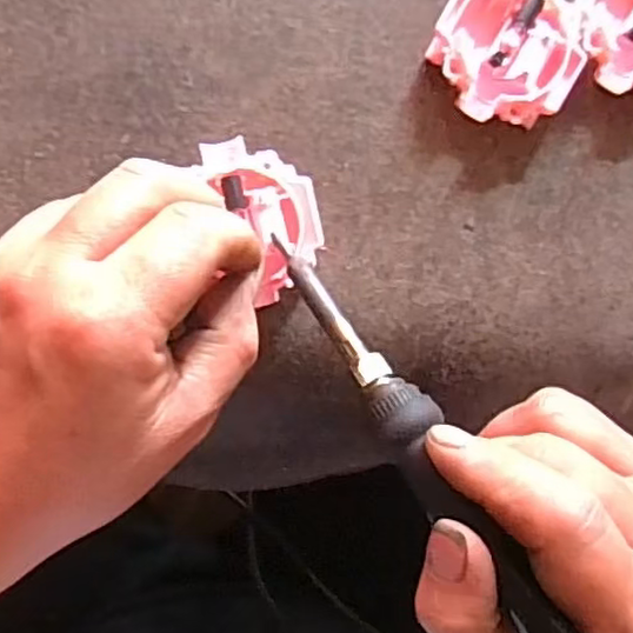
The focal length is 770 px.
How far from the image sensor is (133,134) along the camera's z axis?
11.01 inches

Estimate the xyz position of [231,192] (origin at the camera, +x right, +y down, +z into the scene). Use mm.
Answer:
(-29, -41, 271)

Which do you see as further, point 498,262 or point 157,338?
point 498,262

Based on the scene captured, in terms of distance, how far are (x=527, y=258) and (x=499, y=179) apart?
0.03 m

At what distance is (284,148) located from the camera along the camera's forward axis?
0.943 feet

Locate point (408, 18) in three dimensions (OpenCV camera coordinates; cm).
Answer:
(3.3, -10.6, 29.7)

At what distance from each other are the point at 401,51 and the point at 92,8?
0.358 ft

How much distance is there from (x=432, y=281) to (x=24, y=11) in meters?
0.17

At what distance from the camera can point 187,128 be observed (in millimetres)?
282

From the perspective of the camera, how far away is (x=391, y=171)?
11.57 inches

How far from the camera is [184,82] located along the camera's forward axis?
28.3 centimetres

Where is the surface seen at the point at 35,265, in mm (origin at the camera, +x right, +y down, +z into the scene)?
(-76, -13, 213)

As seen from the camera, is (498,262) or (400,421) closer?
(400,421)

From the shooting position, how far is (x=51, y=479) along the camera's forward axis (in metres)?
0.22

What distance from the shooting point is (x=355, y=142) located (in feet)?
0.96

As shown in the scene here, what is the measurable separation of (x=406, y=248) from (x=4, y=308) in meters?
0.14

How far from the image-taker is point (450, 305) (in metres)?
0.29

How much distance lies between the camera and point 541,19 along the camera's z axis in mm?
290

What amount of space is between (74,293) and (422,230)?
137 mm

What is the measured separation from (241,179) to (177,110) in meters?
0.04
